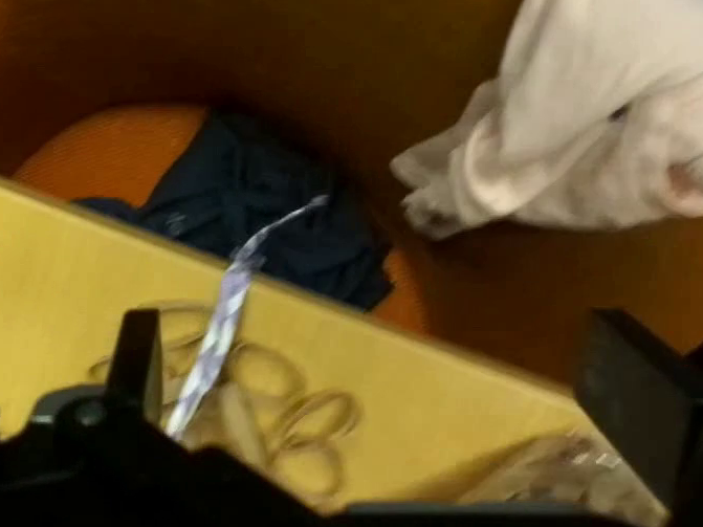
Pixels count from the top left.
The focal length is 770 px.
lens-to-surface at (330, 507) distance: 0.475 m
the surface at (461, 482) distance from lens: 0.467 m
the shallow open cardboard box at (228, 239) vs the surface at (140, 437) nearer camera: not found
the pale pink garment at (615, 88) depth value: 0.388 m
